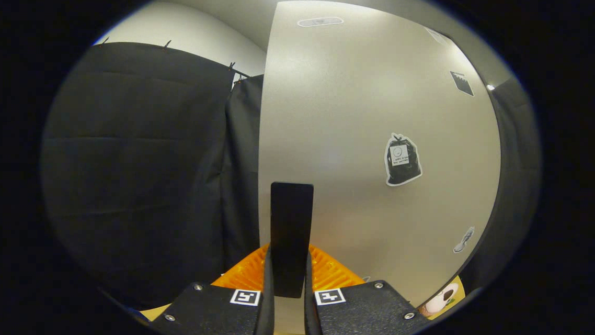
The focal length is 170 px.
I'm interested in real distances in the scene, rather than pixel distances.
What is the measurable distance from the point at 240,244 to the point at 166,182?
1.512 ft

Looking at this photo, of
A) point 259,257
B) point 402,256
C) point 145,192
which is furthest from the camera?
point 145,192

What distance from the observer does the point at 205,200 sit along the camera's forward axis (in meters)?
0.686

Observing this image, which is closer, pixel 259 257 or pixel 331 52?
pixel 259 257

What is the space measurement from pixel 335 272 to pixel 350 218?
7.6 centimetres

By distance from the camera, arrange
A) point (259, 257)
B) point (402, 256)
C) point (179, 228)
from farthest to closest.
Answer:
point (179, 228) > point (402, 256) > point (259, 257)

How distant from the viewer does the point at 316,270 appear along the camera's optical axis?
0.092 metres

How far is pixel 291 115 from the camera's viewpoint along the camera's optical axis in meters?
0.166

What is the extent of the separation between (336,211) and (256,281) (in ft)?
0.347

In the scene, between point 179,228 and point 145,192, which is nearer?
point 145,192

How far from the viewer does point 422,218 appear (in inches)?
5.25

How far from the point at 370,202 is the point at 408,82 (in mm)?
154

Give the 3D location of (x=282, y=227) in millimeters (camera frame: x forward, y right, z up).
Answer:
(117, -11, -51)

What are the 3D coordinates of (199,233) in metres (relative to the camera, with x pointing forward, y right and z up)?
(0.608, -0.436, -0.339)

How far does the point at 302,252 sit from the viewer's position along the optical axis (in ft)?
0.380

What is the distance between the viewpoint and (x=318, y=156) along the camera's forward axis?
16.1cm

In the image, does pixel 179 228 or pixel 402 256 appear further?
pixel 179 228

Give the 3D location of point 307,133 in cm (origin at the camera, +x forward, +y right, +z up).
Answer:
(16.3, 1.0, 3.8)

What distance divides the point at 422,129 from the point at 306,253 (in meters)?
0.172

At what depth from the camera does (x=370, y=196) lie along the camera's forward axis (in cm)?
14.9

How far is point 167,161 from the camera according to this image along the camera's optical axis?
1.704 ft

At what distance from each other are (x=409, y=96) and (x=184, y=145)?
78.9cm

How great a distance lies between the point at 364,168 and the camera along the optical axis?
151mm
